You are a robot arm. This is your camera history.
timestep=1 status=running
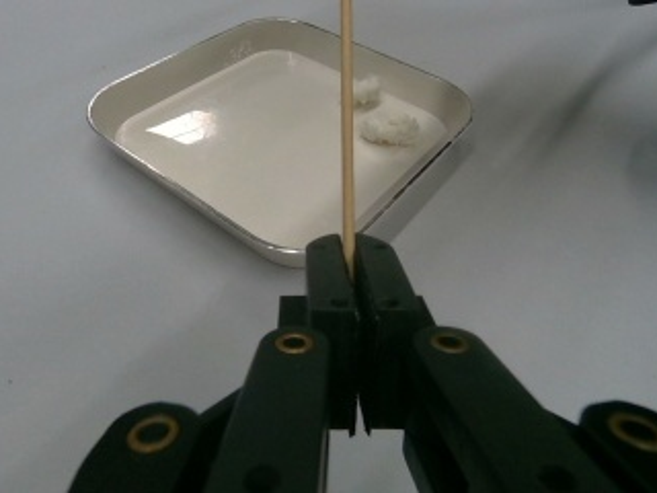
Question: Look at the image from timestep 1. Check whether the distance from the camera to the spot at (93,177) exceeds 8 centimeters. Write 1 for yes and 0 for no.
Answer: 1

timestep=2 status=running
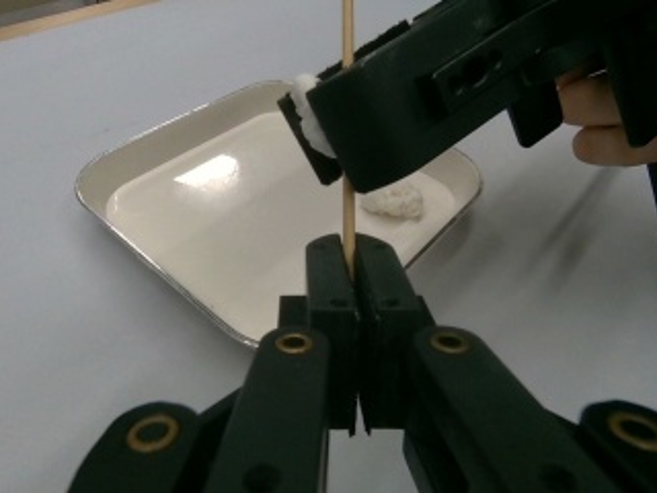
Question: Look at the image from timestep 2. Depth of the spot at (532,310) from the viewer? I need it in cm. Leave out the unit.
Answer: 18.5

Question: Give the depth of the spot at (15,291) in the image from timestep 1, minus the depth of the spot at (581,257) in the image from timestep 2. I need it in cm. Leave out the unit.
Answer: -5.1

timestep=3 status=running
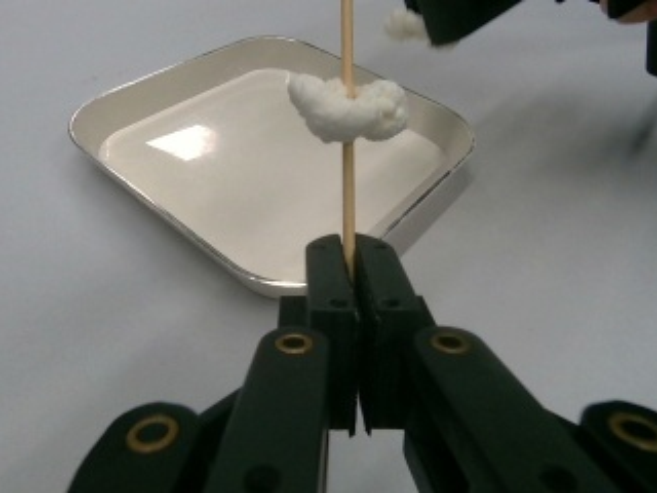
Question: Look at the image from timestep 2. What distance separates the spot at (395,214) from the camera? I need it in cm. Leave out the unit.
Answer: 21.1

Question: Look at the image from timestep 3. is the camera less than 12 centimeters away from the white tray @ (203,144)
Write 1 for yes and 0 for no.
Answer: 0

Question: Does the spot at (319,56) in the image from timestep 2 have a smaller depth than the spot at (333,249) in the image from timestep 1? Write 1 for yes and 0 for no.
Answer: 0

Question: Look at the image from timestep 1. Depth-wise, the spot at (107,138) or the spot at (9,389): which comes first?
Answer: spot at (9,389)

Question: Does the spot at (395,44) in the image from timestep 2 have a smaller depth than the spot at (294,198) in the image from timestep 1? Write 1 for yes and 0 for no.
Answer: 1

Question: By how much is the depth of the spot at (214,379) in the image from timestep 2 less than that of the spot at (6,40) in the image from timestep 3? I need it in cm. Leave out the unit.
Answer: 11.4

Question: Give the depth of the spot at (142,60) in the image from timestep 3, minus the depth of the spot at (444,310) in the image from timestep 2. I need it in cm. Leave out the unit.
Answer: 8.8

